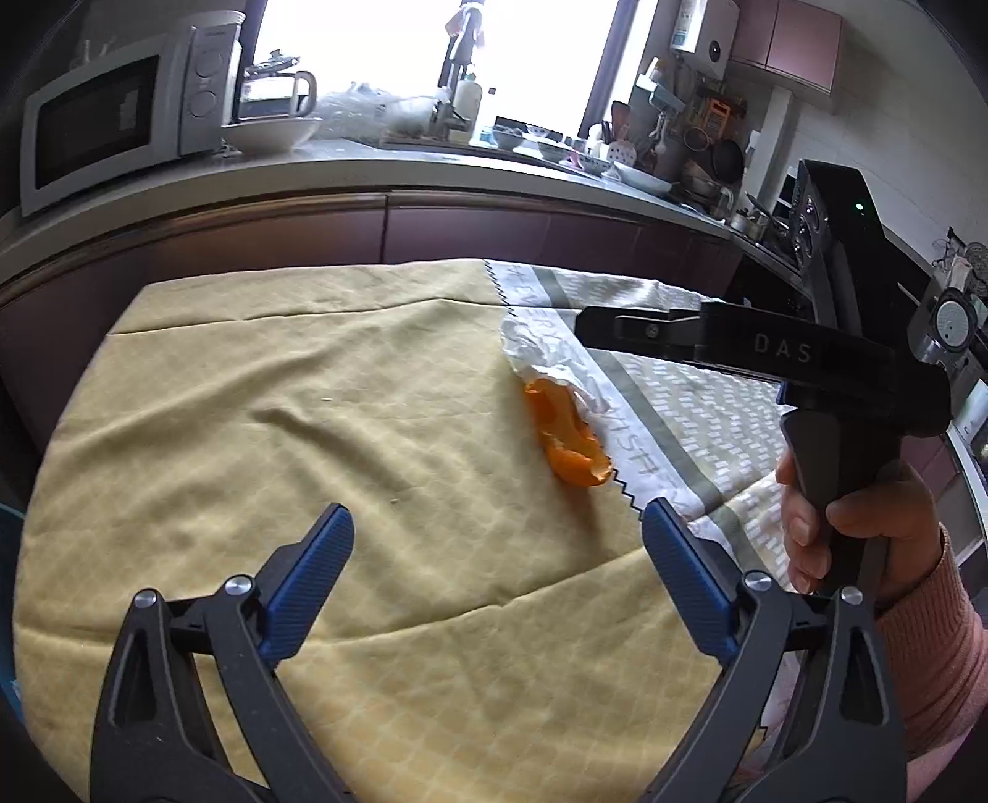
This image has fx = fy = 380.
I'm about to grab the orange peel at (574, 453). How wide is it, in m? I'd put it at 0.027 m.
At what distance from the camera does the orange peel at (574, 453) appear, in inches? I'd estimate 7.2 in.
